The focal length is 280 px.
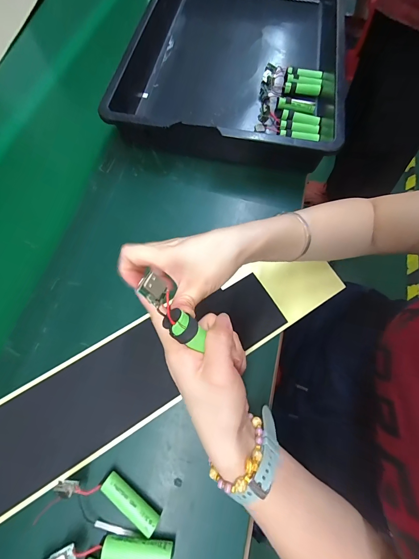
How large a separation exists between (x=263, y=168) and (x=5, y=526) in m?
0.53

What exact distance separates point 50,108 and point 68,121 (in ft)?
0.24

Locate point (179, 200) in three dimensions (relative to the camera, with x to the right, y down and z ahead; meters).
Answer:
(-0.049, -0.130, 0.439)

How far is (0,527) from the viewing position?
1.020 ft

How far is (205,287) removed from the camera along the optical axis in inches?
9.90

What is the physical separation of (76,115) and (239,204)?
1.07 meters

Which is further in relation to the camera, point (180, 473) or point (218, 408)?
point (180, 473)

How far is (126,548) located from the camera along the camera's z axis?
0.29m

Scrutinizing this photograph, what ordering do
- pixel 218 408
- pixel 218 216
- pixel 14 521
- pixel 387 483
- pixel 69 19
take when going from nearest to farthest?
pixel 218 408 → pixel 387 483 → pixel 14 521 → pixel 218 216 → pixel 69 19

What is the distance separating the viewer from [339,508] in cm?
27.3

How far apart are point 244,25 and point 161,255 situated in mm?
670

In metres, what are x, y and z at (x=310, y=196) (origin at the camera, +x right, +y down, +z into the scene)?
(0.460, -0.388, 1.231)

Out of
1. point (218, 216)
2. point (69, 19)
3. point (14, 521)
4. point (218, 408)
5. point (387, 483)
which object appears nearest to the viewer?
point (218, 408)

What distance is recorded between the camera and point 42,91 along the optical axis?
40.28 inches

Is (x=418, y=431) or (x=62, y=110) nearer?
(x=418, y=431)

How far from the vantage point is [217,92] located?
486 millimetres

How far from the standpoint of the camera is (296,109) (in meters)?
0.46

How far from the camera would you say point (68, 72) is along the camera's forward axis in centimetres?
103.1

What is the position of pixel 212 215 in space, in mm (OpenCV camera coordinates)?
(5, -105, 432)

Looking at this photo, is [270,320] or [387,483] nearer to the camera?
[387,483]

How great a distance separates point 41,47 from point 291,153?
3.818ft

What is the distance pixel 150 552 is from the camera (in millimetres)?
291

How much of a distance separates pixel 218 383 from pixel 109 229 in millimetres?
309
